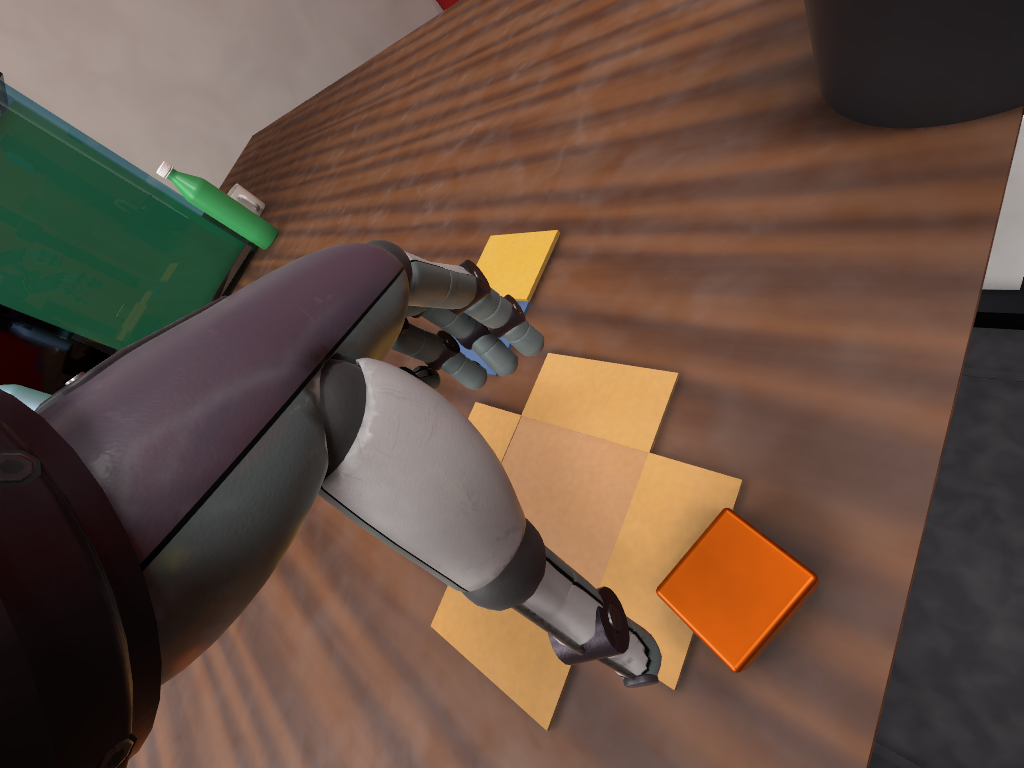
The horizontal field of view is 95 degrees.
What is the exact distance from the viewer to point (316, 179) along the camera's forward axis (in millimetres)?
1102

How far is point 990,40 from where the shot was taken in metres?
0.24

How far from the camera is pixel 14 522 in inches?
1.61

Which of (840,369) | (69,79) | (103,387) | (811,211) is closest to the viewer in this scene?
(103,387)

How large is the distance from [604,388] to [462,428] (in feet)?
0.91

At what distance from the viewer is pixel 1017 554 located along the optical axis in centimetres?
77.0

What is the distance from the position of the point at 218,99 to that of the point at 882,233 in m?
3.11

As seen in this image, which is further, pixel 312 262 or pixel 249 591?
pixel 312 262

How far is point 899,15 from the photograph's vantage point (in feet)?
0.82

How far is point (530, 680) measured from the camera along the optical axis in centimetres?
29.7

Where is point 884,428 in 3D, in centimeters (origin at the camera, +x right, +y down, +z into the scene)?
(19.6, 2.3, 24.5)

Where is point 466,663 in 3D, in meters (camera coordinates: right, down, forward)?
(-0.033, 0.201, 0.334)

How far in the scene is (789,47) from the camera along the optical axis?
393mm

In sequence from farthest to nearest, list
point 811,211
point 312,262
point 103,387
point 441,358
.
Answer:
point 811,211
point 441,358
point 312,262
point 103,387

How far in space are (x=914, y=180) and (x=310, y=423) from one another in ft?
1.24

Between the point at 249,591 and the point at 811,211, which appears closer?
the point at 249,591

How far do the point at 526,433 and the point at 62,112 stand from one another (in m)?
2.87

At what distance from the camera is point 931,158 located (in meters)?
0.29

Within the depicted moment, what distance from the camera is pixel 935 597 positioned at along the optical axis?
806 mm

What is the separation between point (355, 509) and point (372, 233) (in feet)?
2.49

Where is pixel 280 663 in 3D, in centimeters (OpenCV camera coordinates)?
(-22.7, 27.4, 45.6)

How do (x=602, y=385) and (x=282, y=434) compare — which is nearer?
(x=282, y=434)

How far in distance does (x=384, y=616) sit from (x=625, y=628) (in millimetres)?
333
